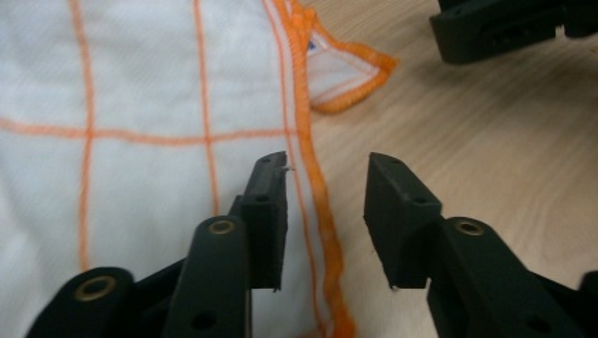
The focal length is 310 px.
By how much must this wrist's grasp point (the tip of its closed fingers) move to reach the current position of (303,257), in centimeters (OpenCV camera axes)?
(-0.8, 2.6, 0.4)

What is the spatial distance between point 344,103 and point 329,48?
0.037 m

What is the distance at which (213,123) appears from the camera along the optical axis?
13.0 centimetres

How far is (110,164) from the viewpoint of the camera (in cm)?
12.8

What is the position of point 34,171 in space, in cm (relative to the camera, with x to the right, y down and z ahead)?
(-10.8, 0.1, 12.4)

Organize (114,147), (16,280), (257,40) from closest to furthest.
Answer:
(16,280), (114,147), (257,40)

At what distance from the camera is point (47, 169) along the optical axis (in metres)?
0.125

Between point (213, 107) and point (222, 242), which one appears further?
point (213, 107)

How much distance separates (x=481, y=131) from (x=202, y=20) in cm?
14.9

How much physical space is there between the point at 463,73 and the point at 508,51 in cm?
5.0

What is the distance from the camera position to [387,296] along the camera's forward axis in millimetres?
112

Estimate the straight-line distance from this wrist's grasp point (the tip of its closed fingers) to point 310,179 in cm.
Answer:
2.0

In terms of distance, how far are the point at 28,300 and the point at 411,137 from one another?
0.543 feet

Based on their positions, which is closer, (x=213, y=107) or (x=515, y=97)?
(x=213, y=107)

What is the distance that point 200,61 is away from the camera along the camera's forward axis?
0.145 metres

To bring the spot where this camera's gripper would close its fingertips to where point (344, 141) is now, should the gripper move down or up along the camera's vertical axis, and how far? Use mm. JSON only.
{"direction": "up", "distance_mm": 21}

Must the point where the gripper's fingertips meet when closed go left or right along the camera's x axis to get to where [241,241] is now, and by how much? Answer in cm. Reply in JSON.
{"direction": "left", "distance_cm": 2.2}

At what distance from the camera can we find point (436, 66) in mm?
172

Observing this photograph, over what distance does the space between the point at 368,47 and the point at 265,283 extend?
0.489ft

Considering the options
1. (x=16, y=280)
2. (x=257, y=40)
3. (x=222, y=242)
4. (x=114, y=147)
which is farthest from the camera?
(x=257, y=40)

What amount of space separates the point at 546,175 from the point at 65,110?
22.2cm

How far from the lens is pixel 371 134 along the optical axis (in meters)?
0.147

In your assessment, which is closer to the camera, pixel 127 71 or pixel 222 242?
pixel 222 242

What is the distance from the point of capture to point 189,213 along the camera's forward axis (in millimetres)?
120

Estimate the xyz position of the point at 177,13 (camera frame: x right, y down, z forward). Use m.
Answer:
(-0.060, -0.077, 0.149)

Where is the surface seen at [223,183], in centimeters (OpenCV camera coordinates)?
(-2.9, 0.6, 11.7)

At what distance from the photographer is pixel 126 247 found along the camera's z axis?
0.099 m
